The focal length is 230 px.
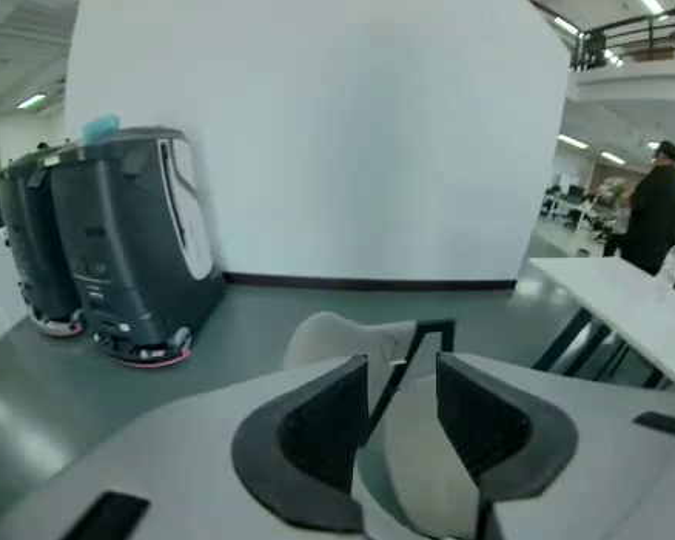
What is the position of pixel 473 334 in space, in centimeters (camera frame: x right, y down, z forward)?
(86.6, 44.3, 133.7)

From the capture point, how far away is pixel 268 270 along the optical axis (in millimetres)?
1725

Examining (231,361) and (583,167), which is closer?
(231,361)

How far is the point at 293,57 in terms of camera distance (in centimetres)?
103.7

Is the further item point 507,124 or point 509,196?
point 509,196

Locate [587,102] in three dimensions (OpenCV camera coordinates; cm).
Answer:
(360.8, -250.5, 165.8)

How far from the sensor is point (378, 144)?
49.28 inches

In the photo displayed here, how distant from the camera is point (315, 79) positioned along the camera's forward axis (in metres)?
1.092

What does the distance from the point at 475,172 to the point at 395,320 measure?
113.4 cm

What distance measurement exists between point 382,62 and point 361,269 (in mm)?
1346

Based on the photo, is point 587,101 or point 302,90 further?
point 587,101

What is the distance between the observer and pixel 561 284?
462mm

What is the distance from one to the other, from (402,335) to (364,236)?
1.087m

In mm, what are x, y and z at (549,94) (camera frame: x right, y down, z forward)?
(1411, -1225, 916)

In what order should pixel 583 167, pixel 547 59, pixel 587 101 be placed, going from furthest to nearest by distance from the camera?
1. pixel 583 167
2. pixel 587 101
3. pixel 547 59

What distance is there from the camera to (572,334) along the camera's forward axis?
1.712 feet

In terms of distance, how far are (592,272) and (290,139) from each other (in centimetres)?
160.5

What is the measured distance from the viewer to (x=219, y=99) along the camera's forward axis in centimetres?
117.1

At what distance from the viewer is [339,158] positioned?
4.300 ft

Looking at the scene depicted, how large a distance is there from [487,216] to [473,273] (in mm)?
494

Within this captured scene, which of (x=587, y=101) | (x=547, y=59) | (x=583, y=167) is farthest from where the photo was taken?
(x=583, y=167)

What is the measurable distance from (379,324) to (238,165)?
4.340 ft

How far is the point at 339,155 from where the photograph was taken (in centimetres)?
130.2
